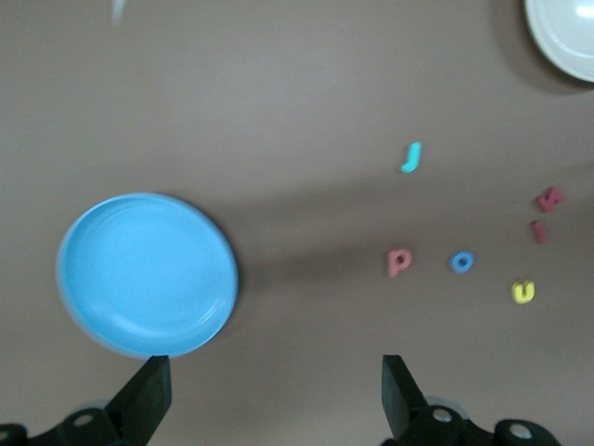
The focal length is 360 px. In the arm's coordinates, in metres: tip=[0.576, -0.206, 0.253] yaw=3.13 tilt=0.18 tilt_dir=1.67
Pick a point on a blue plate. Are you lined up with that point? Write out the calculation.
Blue plate: at (147, 268)
Where the gripper would land: (285, 221)
Offset right in the image ≈ -0.163 m
Offset up in the image ≈ -0.050 m
Image right, in the arm's axes = (cos(yaw), sin(yaw)) = (cos(3.13), sin(3.13)) = (-1.000, 0.012)
Image up, in the arm's axes = (-sin(yaw), cos(yaw)) = (-0.012, -1.000)
Move = offset right × image right + offset up × image up = -0.163 × (-1.000, 0.012) + (-0.050) × (-0.012, -1.000) = (0.164, 0.048) m
Target = tip + move = (0.576, -0.206) + (0.164, 0.048) = (0.740, -0.158) m
Distance to move = √(0.164² + 0.048²) = 0.171 m
Lined up (within 0.02 m)? 0.171 ≥ 0.02, so no
